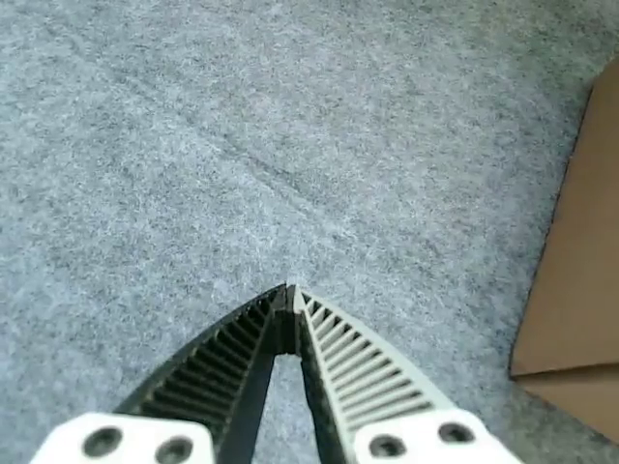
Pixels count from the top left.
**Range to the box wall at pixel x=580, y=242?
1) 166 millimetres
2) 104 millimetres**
1

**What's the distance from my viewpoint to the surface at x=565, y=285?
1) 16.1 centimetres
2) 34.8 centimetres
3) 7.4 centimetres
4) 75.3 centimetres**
1

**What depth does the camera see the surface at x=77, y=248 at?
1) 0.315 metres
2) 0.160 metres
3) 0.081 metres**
2

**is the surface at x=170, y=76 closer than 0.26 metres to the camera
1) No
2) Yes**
2

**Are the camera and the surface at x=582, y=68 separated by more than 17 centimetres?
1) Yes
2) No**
1

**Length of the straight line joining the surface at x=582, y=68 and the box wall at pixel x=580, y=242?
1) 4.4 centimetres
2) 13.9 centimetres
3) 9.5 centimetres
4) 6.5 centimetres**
2

